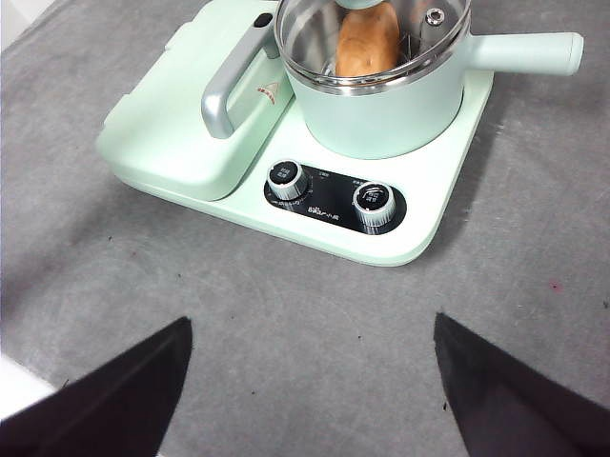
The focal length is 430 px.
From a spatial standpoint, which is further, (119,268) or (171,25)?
(171,25)

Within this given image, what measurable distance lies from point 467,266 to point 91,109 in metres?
0.560

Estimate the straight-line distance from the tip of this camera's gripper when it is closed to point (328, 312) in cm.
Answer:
26.7

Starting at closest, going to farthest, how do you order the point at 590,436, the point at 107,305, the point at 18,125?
the point at 590,436, the point at 107,305, the point at 18,125

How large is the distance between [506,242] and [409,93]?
6.27 inches

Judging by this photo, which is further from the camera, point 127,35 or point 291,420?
point 127,35

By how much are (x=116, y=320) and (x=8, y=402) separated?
127 mm

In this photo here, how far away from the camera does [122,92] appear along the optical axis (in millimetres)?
629

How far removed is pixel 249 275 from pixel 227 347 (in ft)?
0.233

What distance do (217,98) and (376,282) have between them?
0.218 m

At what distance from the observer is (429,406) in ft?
1.083

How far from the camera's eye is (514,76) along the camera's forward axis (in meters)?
0.471

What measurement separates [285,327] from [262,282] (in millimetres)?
53

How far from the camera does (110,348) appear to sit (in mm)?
420

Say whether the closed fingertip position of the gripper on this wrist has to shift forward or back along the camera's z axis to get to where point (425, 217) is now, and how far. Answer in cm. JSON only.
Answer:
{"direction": "forward", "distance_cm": 22.7}

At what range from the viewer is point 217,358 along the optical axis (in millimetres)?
389

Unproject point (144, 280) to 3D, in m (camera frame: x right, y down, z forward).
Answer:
(-0.177, 0.056, 0.452)

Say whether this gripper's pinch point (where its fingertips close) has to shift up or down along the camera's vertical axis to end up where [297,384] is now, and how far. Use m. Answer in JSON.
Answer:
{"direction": "down", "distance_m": 0.102}

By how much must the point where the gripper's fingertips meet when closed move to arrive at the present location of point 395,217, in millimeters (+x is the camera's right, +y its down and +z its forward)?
(67, -38, 232)

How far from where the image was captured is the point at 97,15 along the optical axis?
765 mm

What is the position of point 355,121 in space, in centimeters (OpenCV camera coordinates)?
(3.6, -8.7, 35.3)

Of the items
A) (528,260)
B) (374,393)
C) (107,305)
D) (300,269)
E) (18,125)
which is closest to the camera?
(374,393)

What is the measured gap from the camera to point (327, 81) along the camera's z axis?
1.081 feet

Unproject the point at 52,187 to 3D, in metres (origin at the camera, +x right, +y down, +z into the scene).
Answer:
(-0.337, -0.052, 0.560)

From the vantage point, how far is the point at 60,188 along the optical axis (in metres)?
0.556

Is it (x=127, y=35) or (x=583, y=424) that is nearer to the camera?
(x=583, y=424)

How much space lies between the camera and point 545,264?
36.3 centimetres
